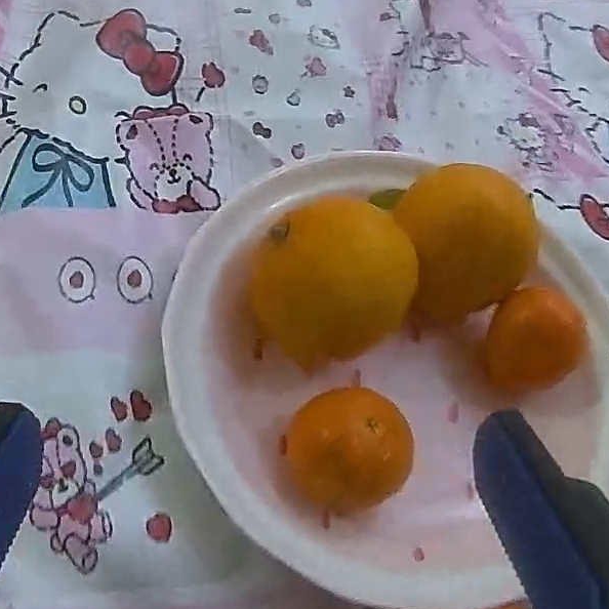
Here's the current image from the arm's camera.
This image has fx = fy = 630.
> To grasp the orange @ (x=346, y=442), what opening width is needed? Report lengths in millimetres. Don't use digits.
Forty-four millimetres.
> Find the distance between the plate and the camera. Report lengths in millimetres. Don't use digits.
Two hundred millimetres.
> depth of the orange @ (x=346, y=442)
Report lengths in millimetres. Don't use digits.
One hundred ninety-seven millimetres.
